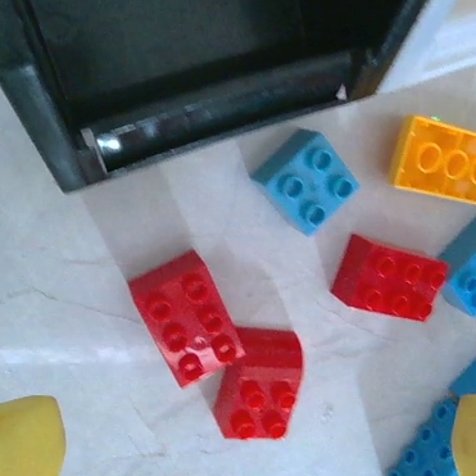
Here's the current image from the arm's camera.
1. How far is the small red lego near (x=257, y=397) in front of your fingers, counting only the direction they point in centimetres? Return JSON.
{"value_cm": 10.1}
2. If the end effector should aim straight at the black bin near (x=140, y=42), what in-plane move is needed in centimetres? Return JSON. Positive means right and down.
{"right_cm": -4.2, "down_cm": -5.4}
3. If the end effector travels 20 cm straight along where it's pointed, does it stop short of the black bin near (x=140, y=42)? Return JSON.
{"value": false}
